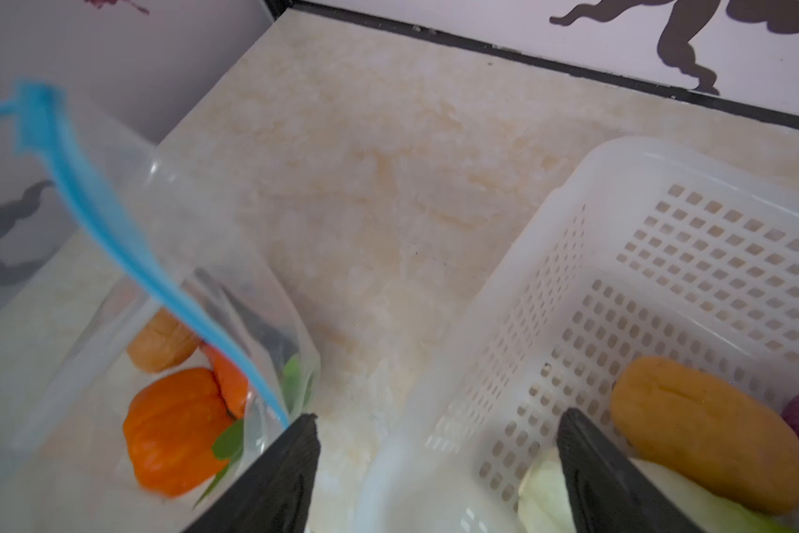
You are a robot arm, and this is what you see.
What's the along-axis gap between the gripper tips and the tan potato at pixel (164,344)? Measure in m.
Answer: 0.117m
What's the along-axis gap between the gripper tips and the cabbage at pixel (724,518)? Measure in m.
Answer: 0.016m
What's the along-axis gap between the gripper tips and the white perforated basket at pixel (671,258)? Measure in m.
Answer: 0.134m
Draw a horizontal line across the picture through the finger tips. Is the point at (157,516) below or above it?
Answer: Below
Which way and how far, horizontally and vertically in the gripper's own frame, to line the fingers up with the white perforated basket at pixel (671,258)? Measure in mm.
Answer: Right 169mm, then down 20mm
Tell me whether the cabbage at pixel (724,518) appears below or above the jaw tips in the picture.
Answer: Below
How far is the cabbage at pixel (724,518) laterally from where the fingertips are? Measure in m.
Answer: Right 0.136m
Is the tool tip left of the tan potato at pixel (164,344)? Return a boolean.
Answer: False
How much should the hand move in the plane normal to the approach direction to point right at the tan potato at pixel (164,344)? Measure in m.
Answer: Left 0.198m, then down 0.077m
